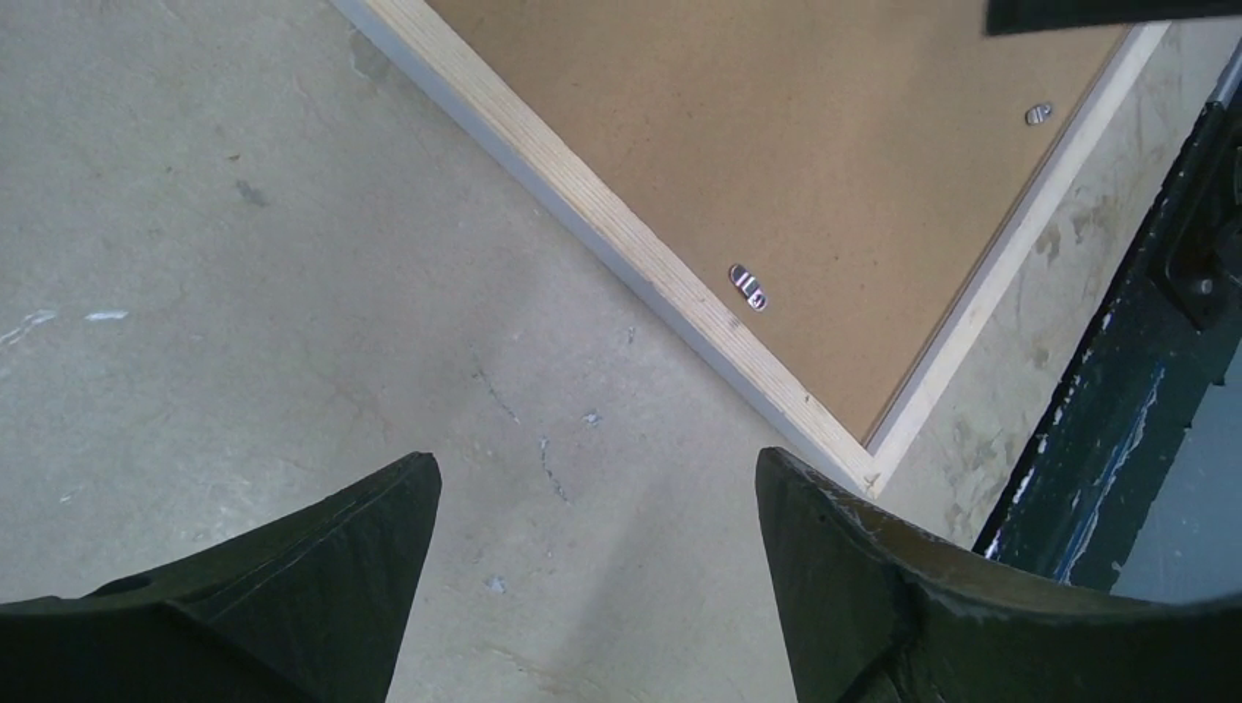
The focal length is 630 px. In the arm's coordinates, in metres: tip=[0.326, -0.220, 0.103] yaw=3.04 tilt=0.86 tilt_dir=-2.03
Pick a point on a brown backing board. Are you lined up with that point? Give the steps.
Brown backing board: at (804, 132)
Spot straight below the gripper: (515, 416)
Offset right in the image: about 0.120 m
Offset up in the image: about 0.115 m
Image right, in the arm's axes = (cos(yaw), sin(yaw)) = (cos(3.04), sin(3.04)) = (-0.995, 0.101)
Image up, in the arm's axes = (-sin(yaw), cos(yaw)) = (-0.101, -0.995)
Move = offset right * image right + offset up * image up = 0.120 * (-0.995, 0.101) + 0.115 * (-0.101, -0.995) = (-0.131, -0.102) m
Target = tip + move = (0.326, -0.220) + (-0.131, -0.102) = (0.195, -0.322) m
Length of the move = sqrt((-0.131)^2 + (-0.102)^2) = 0.166 m
Lined up (within 0.02 m)? 0.166 >= 0.02, so no
